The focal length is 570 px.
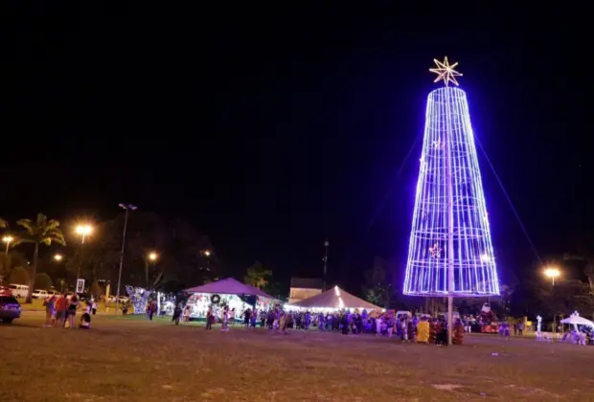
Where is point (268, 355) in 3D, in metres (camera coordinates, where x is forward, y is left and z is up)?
(19.36, 0.96, -5.26)

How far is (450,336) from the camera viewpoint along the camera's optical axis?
30.2 meters

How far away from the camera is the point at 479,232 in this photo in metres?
32.4

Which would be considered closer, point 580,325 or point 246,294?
point 246,294

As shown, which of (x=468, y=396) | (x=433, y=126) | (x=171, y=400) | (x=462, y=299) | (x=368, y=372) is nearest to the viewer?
(x=171, y=400)

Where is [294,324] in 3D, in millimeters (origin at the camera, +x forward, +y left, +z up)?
(46094, 194, -10048)

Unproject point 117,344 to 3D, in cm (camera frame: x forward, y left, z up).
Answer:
(2031, 641, -511)

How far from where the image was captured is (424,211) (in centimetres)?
3281

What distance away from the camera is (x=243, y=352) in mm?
19906

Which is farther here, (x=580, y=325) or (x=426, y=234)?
(x=580, y=325)

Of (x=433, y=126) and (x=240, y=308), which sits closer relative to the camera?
(x=433, y=126)

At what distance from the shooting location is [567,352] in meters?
28.7

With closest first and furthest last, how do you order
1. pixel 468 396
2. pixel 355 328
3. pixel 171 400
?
1. pixel 171 400
2. pixel 468 396
3. pixel 355 328

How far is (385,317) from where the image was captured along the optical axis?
41.6 m

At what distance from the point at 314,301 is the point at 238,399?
110 ft

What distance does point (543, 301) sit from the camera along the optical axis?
6562 cm

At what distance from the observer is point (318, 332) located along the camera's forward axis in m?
39.7

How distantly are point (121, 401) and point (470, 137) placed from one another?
87.5ft

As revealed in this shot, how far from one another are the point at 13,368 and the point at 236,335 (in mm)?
18162

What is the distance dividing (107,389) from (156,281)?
5984 centimetres

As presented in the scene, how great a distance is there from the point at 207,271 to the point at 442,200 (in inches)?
1910

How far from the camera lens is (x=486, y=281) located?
32688mm

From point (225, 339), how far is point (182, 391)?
52.4 feet
